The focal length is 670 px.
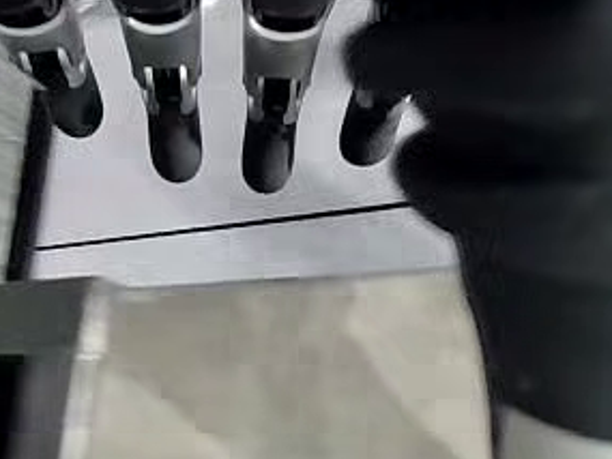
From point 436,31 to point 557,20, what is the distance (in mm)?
10

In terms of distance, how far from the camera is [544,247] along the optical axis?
64mm

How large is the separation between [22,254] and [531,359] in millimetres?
835

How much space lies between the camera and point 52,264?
799mm

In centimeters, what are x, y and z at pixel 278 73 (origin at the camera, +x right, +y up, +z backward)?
(-0.6, 3.1, -14.2)

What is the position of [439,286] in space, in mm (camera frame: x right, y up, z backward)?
(27, -12, -142)

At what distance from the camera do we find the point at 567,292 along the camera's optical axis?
0.07 m

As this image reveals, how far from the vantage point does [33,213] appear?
0.83 m

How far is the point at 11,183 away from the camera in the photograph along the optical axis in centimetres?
82.7

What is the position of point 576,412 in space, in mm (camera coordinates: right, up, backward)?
(28, -19, -71)

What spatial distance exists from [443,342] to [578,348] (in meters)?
0.07

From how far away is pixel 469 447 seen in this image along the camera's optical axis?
5.00 inches

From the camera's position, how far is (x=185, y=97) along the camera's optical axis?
15.8 cm

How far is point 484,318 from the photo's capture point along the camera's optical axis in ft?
0.25

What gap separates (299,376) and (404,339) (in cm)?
2.5

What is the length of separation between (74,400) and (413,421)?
0.09 m

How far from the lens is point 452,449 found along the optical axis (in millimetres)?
128
